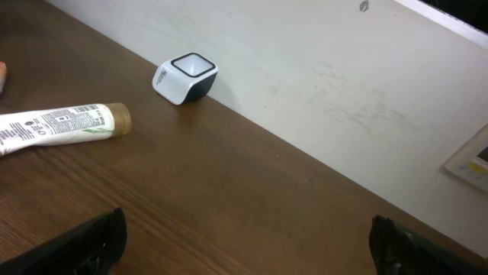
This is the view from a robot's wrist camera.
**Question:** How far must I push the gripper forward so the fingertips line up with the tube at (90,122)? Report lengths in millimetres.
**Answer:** 210 mm.

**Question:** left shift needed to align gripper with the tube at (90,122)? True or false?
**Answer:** True.

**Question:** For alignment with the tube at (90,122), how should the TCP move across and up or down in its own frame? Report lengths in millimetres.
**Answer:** Left: 189 mm, down: 39 mm.

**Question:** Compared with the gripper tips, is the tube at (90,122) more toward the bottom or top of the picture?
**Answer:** Top.

